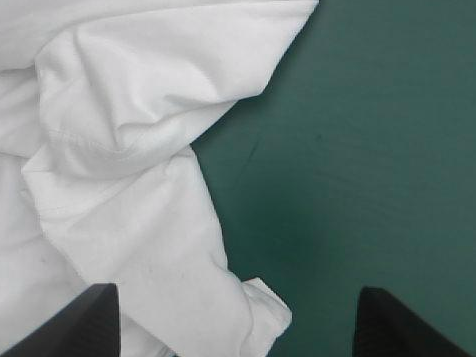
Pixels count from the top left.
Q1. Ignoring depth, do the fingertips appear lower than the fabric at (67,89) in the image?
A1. yep

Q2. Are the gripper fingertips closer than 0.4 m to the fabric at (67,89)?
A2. yep

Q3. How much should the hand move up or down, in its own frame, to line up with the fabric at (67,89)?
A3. up by 0.032 m

